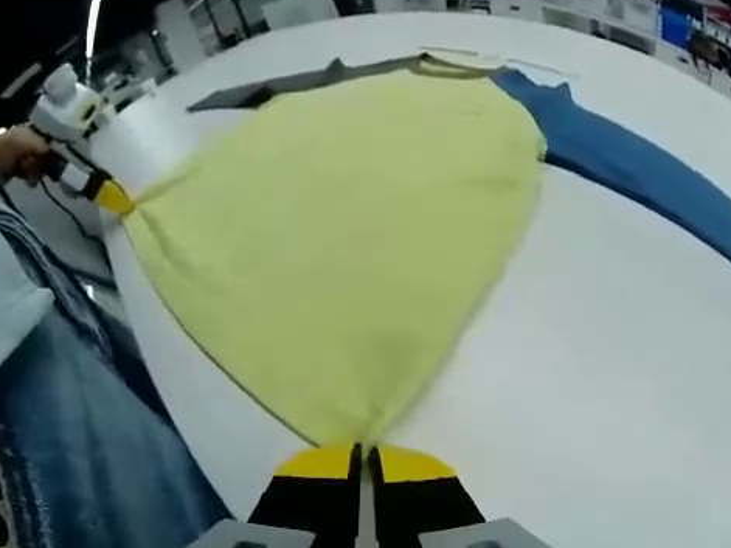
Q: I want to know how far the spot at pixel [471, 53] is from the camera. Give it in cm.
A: 42.8
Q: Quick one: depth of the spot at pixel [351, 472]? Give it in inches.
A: 3.4
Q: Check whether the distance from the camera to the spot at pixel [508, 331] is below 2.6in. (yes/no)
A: no
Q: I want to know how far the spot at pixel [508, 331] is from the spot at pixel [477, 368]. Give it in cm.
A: 2.3
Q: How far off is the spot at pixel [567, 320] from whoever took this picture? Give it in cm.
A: 13.1
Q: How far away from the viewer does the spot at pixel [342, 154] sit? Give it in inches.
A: 10.0
